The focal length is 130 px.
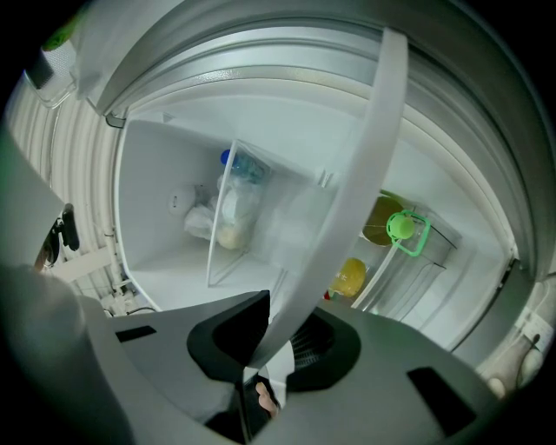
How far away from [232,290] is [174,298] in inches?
7.03

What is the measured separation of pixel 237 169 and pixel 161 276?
1.360ft

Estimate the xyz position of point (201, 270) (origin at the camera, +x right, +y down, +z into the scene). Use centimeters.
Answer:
(-26.7, 16.4, 40.9)

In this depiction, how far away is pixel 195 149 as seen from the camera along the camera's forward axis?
0.344 meters

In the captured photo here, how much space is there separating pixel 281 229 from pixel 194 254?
0.367 meters

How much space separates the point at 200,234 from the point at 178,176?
0.202m

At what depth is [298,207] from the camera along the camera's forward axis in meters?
0.512

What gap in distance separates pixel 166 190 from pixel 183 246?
0.222 meters

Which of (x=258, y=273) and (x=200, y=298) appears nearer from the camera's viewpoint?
(x=200, y=298)

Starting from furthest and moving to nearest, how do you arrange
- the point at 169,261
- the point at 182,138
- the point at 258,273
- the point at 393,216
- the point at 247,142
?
the point at 258,273 → the point at 169,261 → the point at 182,138 → the point at 247,142 → the point at 393,216

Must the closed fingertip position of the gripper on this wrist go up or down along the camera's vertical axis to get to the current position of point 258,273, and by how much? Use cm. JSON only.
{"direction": "down", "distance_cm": 14.5}

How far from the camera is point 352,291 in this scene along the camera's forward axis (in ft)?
0.864

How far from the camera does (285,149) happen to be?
0.701ft

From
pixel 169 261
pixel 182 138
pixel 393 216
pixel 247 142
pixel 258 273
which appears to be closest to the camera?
pixel 393 216

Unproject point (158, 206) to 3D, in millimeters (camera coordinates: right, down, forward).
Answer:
(-347, -51, 305)

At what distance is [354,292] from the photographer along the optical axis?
26.3 cm

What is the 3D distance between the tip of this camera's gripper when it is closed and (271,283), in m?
0.409

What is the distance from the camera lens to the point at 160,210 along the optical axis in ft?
1.034

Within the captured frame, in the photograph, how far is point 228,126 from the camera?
0.567ft

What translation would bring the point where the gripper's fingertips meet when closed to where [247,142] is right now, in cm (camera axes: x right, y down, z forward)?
(-5.4, -21.7, 13.0)

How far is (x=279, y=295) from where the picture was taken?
0.438 m

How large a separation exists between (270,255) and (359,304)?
40.1cm

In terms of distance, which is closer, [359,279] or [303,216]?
[359,279]

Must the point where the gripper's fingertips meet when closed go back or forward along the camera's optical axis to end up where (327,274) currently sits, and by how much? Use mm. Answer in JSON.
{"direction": "back", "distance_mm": 54}

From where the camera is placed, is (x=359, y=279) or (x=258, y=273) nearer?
(x=359, y=279)

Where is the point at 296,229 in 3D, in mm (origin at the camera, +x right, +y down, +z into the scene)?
(79, 25, 533)

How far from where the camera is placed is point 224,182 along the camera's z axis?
0.263m
